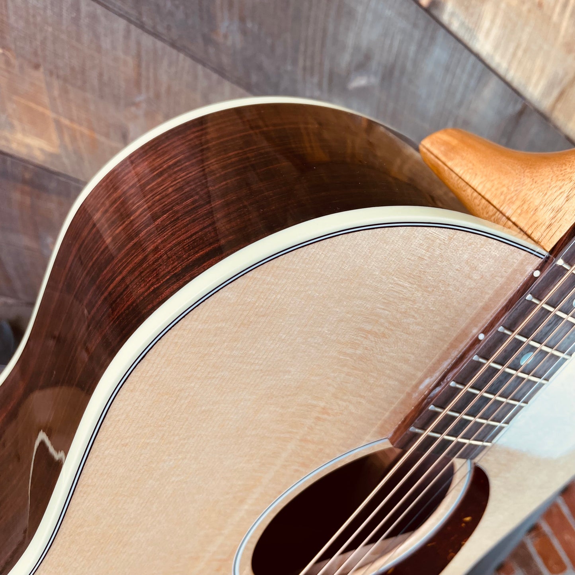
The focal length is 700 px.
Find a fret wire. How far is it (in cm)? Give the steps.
Location: (466, 416)
Edges: (429, 408), (507, 424)
Span in pixels = sqrt((507 - 429)^2 + (424 - 408)^2) = 80 px
Actual span: about 5.2 cm
Distance from the camera = focal length * actual span / span in pixels = 700 * 5.2 / 80 = 45.5 cm
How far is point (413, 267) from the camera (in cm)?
39.5
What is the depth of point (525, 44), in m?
0.574
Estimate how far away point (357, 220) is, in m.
0.375
